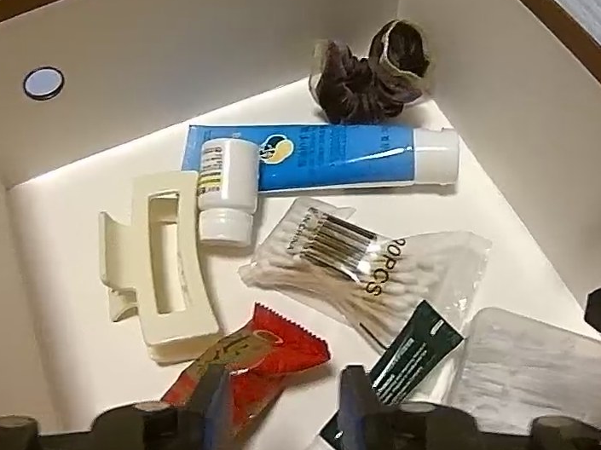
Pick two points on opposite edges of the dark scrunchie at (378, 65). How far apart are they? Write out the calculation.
True size ≈ 6.4 cm
Opposite edges: (312, 94), (429, 60)
Apparent size = √((429 - 312)² + (94 - 60)²) = 122 px
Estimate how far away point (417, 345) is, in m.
0.246
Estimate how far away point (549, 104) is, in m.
0.247
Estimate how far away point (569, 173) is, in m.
0.251
